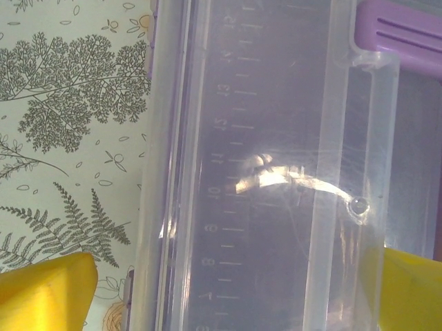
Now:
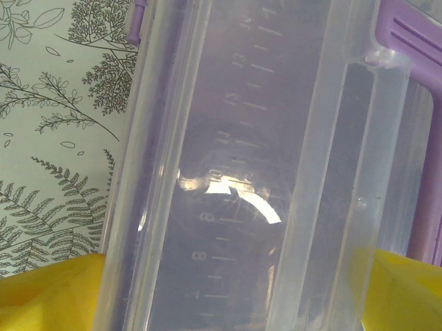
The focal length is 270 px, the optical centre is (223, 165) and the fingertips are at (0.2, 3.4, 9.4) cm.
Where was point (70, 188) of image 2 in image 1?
[36, 224]
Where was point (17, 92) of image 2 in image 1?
out of view
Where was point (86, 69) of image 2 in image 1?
[19, 120]
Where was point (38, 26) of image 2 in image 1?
out of view
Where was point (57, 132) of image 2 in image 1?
[11, 179]
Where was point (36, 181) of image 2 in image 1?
[9, 225]
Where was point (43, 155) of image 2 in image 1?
[6, 202]
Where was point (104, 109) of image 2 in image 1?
[43, 148]
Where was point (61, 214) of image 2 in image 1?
[35, 248]
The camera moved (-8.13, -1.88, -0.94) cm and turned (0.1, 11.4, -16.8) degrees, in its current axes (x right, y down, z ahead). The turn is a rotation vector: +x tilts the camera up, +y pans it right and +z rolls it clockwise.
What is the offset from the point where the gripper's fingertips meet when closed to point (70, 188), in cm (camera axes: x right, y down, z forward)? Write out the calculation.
Match in image 1: (36, 224)
Lens distortion: small
Corrected for the turn = (36, 224) rotated by (-0.1, -11.4, 16.8) degrees = (-69, 160)
Parallax in x = -69 − 70 = -139 px
Pixels from centre = -69 − 223 = -292 px
Depth = (focal length × move right − pixels from centre × move ahead) ÷ parallax = (270 × (-8.13) − (-292) × (-0.94)) ÷ (-139) = (-2195.1 − 274.48) ÷ (-139) = -2469.58 ÷ (-139) = 17.8 cm
Right of the camera = (x − centre x) × depth ÷ focal length = (70 − 223) × 17.8 ÷ 270 = -10.1 cm
Down from the camera = (y − centre y) × depth ÷ focal length = (188 − 165) × 17.8 ÷ 270 = 1.5 cm
From the fingertips = (right, down, depth) − fingertips = (-10.1, 1.5, 17.8) − (0.2, 3.4, 9.4) = (-10.3, -1.9, 8.4) cm
Between the fingers? no
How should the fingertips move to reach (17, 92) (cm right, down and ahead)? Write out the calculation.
Match in image 1: out of view, so can't triangulate
Depth ≈ 16.5 cm
Right of the camera ≈ -12.8 cm
Down from the camera ≈ -4.5 cm
From the fingertips = (right, down, depth) − fingertips = (-12.8, -4.5, 16.5) − (0.2, 3.4, 9.4) = (-13.0, -7.9, 7.1) cm
Between the fingers? no
